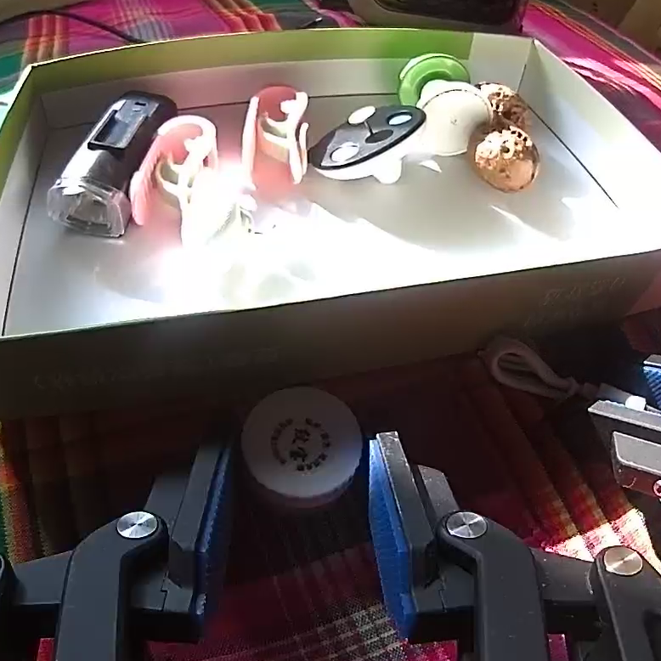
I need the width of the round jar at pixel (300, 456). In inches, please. 1.0
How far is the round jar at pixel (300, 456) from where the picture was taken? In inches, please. 4.2
